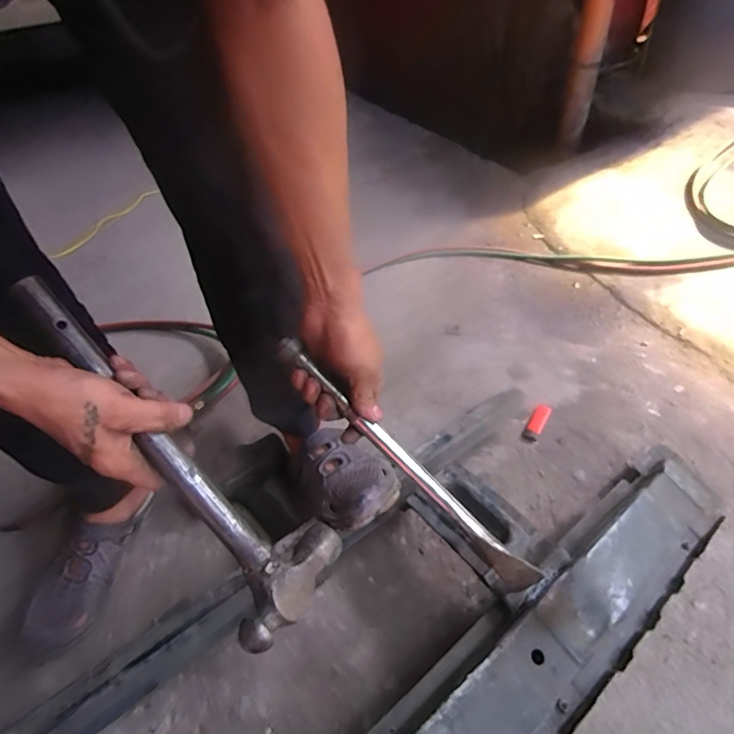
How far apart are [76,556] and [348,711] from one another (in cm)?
40.3

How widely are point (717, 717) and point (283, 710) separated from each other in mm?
471

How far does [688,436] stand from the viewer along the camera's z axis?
77.2 cm

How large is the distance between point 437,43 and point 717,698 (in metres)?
2.260

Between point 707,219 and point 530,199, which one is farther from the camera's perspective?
point 530,199

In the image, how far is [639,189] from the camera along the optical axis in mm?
1232

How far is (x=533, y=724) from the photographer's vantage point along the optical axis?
0.450m

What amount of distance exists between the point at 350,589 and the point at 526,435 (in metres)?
0.367

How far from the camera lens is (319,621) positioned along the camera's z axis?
621 millimetres

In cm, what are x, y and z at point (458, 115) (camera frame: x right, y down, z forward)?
(40.2, -110.3, 211.4)

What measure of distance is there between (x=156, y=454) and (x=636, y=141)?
1.479m

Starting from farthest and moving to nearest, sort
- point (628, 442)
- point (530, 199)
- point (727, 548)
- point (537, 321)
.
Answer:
1. point (530, 199)
2. point (537, 321)
3. point (628, 442)
4. point (727, 548)

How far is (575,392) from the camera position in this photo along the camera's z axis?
34.09 inches

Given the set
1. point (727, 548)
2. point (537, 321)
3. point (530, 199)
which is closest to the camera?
point (727, 548)

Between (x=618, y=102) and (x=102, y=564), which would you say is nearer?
(x=102, y=564)

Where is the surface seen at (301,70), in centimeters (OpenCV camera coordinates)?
(-4.7, -21.3, 34.8)

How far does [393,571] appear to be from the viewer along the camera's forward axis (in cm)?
66.7

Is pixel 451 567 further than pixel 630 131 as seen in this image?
No

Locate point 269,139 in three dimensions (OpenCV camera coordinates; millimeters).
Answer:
(-76, -178, 379)

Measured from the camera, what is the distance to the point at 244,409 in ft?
3.036

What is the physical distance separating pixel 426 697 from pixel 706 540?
437 millimetres

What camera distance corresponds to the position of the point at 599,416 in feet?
2.691

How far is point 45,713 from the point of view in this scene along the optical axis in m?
0.505
